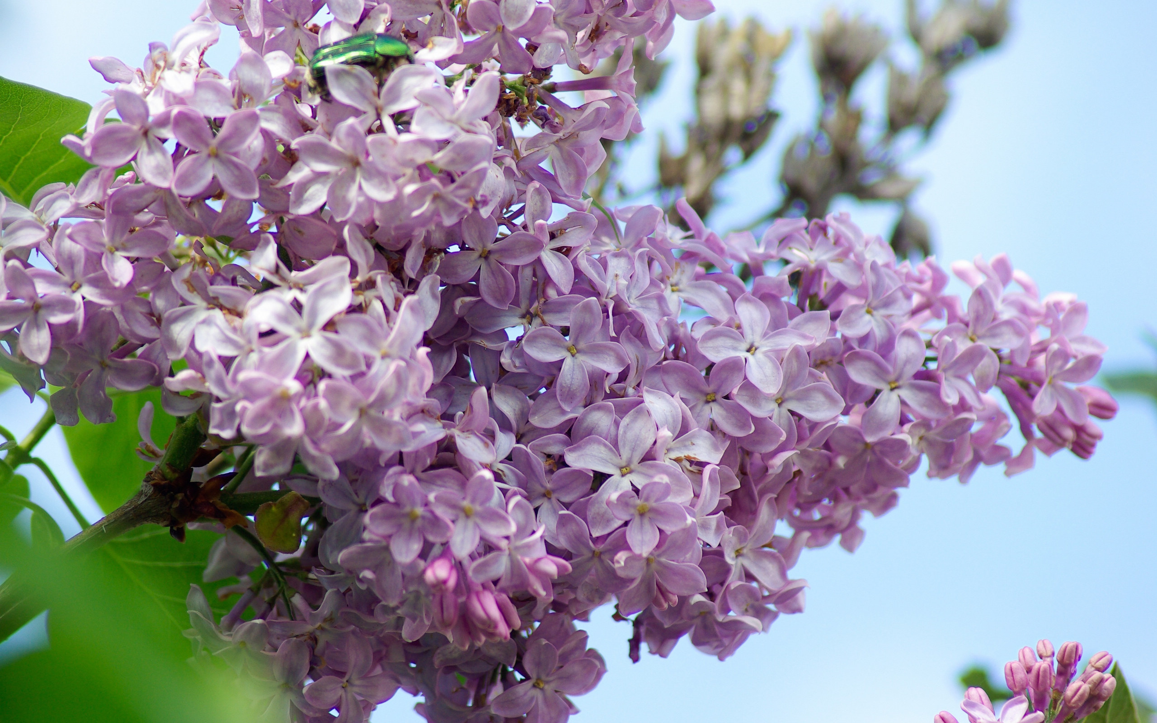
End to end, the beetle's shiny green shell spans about 1.5 cm.
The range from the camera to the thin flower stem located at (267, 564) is 25.7 cm.
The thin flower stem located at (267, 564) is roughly 0.2 cm across.
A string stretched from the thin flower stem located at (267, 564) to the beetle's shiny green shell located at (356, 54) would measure 9.3 cm.
